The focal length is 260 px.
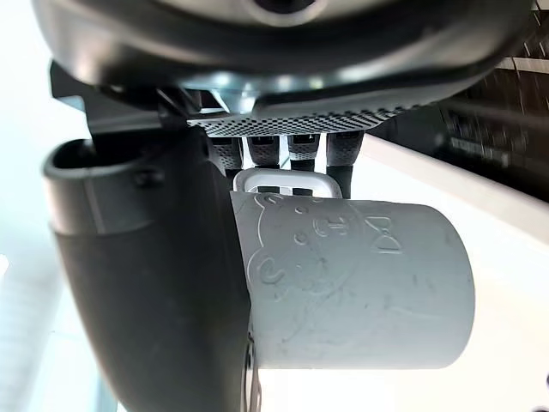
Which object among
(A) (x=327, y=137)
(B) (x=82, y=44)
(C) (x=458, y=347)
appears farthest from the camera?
(A) (x=327, y=137)

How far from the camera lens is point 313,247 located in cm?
8.5

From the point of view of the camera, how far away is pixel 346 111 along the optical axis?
63 millimetres

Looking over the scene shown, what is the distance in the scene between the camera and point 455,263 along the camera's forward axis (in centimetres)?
9.0

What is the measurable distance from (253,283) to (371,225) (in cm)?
4.6

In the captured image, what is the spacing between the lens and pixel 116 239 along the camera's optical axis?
0.152 feet

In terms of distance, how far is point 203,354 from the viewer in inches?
2.29

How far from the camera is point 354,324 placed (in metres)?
0.081

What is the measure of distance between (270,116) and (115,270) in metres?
0.049

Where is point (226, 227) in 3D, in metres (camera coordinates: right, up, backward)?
(-0.013, -0.004, -0.062)

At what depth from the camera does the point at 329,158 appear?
0.143m

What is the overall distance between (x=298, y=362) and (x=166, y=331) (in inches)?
1.75

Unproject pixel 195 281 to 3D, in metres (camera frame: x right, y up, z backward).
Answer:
(-0.017, -0.015, -0.054)

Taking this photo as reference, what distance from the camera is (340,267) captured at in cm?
8.3

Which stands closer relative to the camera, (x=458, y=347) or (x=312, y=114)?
(x=312, y=114)

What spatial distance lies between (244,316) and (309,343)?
0.024 metres

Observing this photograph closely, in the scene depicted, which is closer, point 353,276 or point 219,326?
point 219,326

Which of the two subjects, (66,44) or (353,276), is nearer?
(66,44)

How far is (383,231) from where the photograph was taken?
91 mm

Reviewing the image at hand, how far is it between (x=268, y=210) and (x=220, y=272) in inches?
1.42

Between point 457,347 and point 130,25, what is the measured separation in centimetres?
11.9

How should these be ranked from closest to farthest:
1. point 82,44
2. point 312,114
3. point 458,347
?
point 82,44 → point 312,114 → point 458,347

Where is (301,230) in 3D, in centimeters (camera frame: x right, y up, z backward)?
(0.8, -0.7, -8.8)
